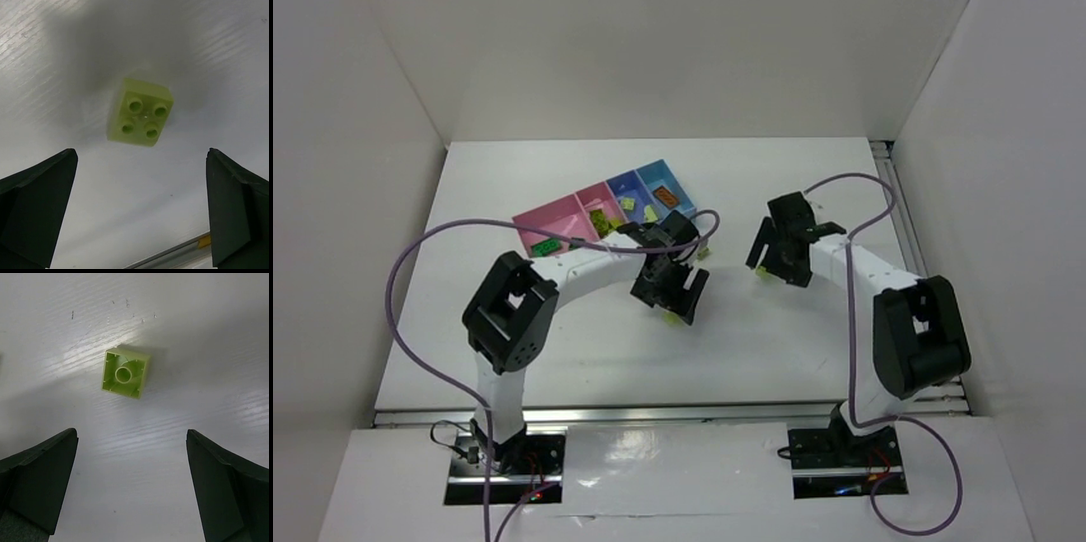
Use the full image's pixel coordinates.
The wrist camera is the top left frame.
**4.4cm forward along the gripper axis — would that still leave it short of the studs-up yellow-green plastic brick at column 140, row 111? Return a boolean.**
false

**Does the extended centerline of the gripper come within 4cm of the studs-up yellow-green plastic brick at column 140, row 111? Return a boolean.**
true

